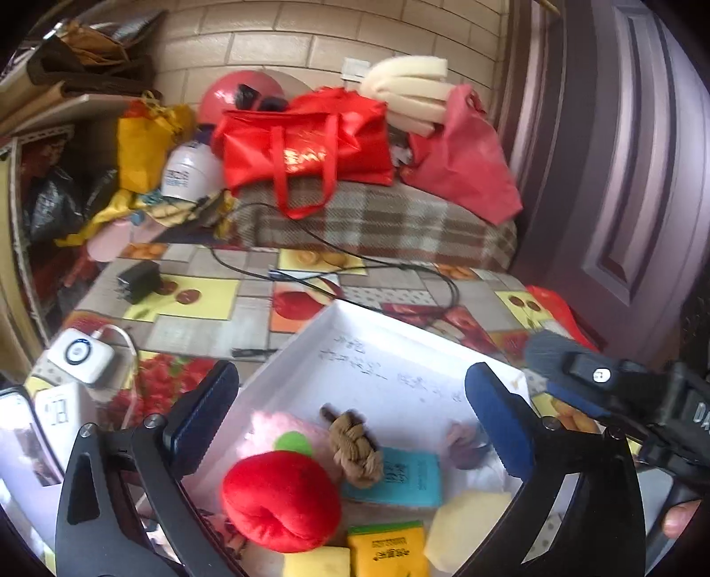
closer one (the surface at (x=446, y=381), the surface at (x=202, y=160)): the surface at (x=446, y=381)
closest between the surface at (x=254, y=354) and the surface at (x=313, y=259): the surface at (x=254, y=354)
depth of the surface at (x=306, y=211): 540 mm
